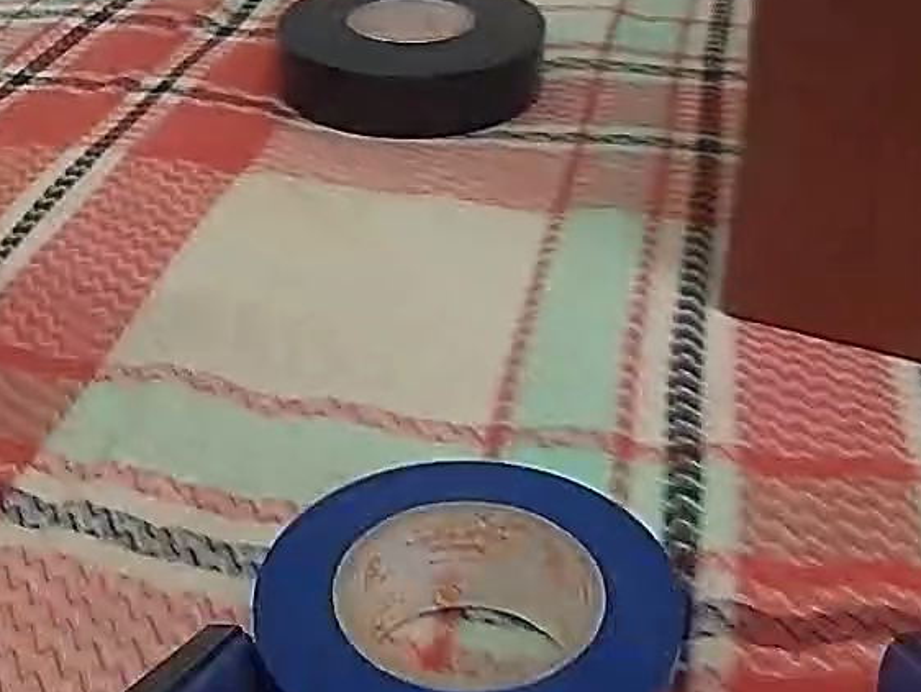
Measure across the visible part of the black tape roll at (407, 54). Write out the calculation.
True size ≈ 7.2 cm
Opposite edges: (279, 57), (543, 57)
Size in the image = 543 − 279 = 264 px
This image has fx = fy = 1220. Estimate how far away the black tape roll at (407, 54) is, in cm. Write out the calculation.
Distance from the camera = focal length × true size / size in the image = 1220 × 7.2 / 264 = 33.3 cm
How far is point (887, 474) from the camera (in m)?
0.209
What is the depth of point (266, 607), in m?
0.134
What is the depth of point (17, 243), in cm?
25.3
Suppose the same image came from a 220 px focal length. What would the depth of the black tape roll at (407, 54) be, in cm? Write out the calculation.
Distance from the camera = focal length × true size / size in the image = 220 × 7.2 / 264 = 6.0 cm
